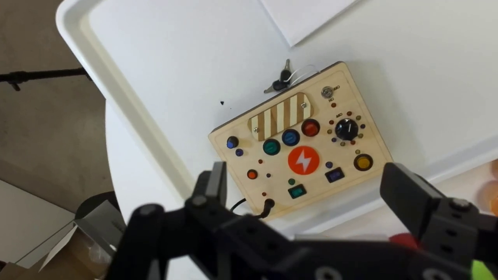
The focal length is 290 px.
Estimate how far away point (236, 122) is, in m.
0.370
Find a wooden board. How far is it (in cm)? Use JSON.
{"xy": [272, 186], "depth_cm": 38.9}
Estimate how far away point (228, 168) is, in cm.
39.3
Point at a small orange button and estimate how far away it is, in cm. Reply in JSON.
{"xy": [251, 173], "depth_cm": 38.6}
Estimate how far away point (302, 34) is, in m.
0.354
